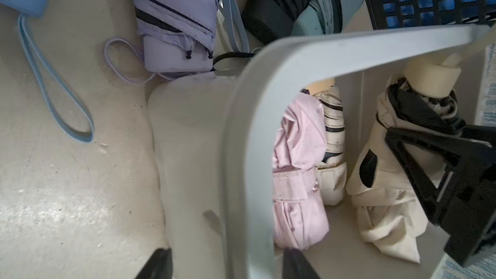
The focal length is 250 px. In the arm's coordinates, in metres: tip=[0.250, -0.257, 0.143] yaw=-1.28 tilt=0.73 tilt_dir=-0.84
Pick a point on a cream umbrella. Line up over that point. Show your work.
Cream umbrella: at (384, 208)
Where the gripper would land: (126, 165)
Gap right in the image ≈ 0.218 m
Gap up in the image ≈ -0.064 m
Image right, in the arm's axes = (cos(yaw), sin(yaw)) = (cos(-1.28), sin(-1.28)) = (0.287, -0.958)
Image up, in the arm's axes = (-sin(yaw), cos(yaw)) = (0.958, 0.287)
Move = gap right × image right + gap up × image up = 0.218 × (0.287, -0.958) + (-0.064) × (0.958, 0.287) = (0.001, -0.227) m
New position = tip + move = (0.250, -0.257) + (0.001, -0.227) = (0.251, -0.484) m
Length of the move = √(0.001² + (-0.227)²) = 0.227 m
Already lined up (within 0.02 m)? 0.227 ≥ 0.02, so no
